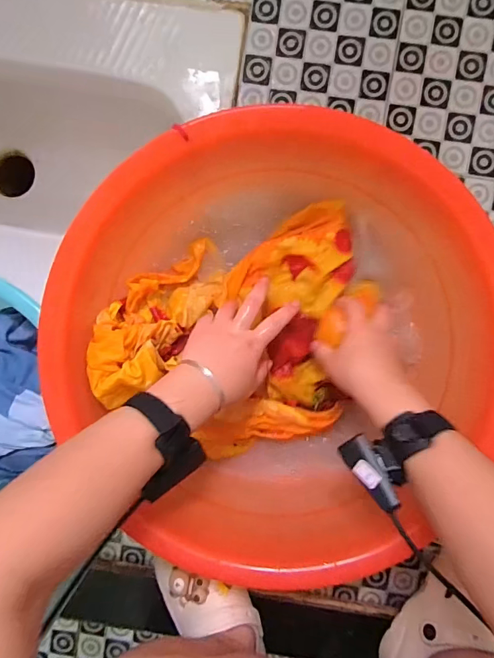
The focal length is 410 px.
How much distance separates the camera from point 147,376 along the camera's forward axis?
1.452 feet

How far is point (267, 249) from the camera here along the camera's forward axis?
47.2 cm

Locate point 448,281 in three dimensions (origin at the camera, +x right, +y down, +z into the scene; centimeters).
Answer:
(21.7, -5.2, 44.2)

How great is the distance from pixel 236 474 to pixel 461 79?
553 millimetres

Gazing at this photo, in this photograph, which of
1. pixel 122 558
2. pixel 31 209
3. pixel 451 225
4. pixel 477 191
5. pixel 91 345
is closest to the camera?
pixel 451 225

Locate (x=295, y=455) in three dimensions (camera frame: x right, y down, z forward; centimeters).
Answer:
(6.1, 15.9, 51.6)

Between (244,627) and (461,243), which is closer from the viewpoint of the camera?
(461,243)

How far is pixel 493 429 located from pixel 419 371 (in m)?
0.12

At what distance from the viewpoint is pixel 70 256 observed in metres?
0.40

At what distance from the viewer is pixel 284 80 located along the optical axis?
0.51 metres

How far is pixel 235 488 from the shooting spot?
49.6cm

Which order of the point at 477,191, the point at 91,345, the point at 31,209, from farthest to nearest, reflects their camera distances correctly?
the point at 31,209 > the point at 477,191 > the point at 91,345

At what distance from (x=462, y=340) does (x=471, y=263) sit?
90 mm

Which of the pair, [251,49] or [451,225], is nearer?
[451,225]

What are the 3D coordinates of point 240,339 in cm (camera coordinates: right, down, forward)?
(-0.7, 1.1, 41.4)

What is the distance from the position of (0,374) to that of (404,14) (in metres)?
0.63

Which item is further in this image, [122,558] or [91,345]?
[122,558]

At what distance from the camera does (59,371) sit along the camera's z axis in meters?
0.42

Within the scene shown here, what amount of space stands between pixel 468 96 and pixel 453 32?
78mm

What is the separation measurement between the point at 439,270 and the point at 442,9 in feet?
1.06

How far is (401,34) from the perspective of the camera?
1.628ft

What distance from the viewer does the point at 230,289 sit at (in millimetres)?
494

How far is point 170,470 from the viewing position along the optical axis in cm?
37.2
